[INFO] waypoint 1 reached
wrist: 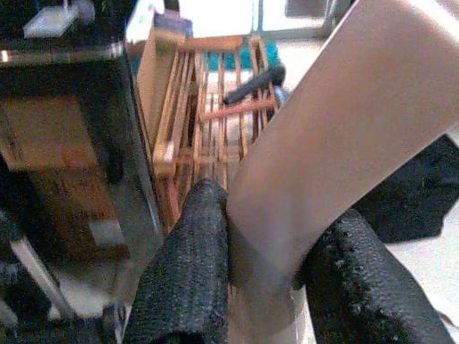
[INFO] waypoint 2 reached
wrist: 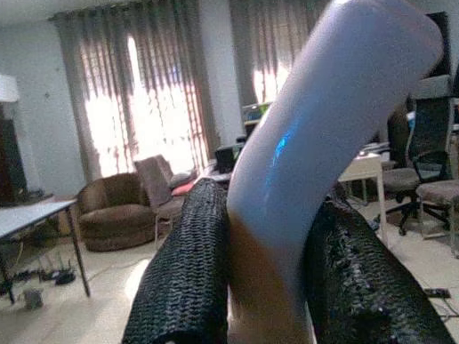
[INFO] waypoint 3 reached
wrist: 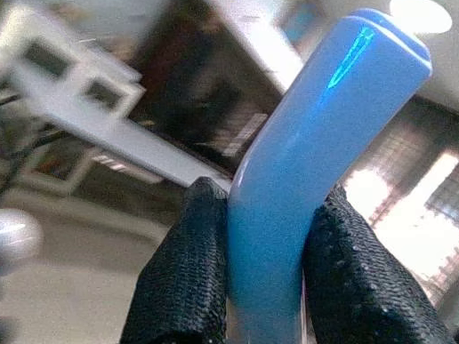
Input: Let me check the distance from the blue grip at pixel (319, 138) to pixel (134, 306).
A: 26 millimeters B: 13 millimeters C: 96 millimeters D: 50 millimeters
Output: D
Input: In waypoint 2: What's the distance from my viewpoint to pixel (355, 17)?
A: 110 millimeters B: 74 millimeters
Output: B
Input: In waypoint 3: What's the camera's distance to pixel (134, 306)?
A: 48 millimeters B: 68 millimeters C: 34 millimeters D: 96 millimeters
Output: B
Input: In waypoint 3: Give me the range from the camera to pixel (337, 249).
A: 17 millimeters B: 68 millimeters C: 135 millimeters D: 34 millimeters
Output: B
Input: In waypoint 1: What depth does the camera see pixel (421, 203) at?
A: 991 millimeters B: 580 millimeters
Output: A
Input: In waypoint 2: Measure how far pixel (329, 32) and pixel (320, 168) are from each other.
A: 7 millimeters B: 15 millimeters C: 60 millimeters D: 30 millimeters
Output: D
